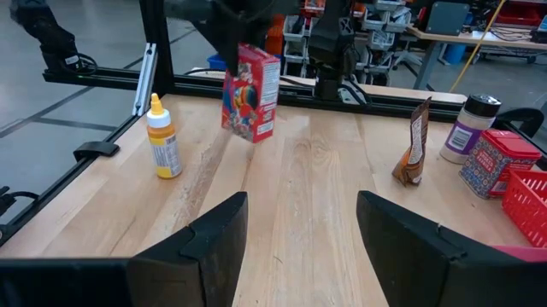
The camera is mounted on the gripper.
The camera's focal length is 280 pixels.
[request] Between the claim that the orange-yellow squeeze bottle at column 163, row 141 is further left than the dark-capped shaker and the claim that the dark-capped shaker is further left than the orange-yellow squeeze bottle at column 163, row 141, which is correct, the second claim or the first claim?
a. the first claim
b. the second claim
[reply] a. the first claim
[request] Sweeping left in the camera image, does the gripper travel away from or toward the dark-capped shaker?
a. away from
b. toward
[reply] a. away from
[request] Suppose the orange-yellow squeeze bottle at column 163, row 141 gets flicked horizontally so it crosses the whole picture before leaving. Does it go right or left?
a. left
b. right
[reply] b. right
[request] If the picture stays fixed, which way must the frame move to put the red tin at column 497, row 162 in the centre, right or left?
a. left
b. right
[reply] b. right
